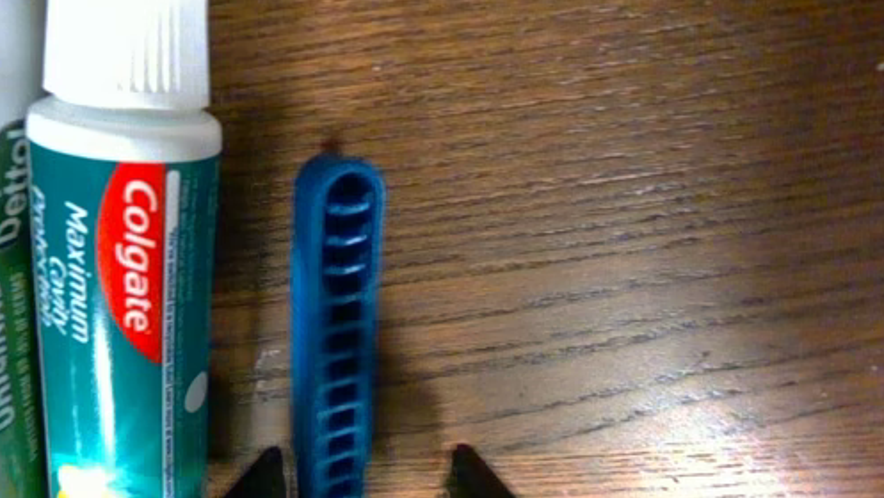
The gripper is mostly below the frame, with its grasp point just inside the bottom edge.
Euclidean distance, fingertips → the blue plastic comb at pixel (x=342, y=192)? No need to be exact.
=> Around 5 centimetres, I'd say.
